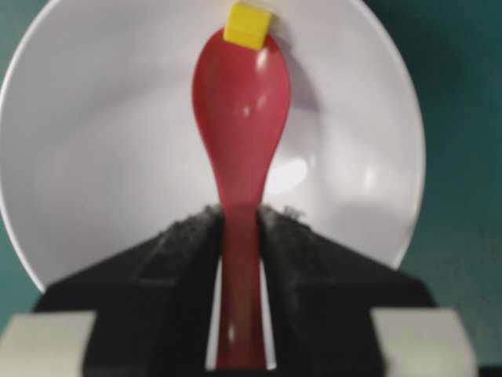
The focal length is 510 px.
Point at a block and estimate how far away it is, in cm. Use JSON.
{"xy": [246, 27], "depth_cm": 18.3}
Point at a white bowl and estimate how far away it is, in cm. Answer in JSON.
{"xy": [105, 164], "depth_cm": 21.6}
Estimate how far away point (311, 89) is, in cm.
20.2
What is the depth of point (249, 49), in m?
0.185
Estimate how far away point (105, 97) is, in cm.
20.8
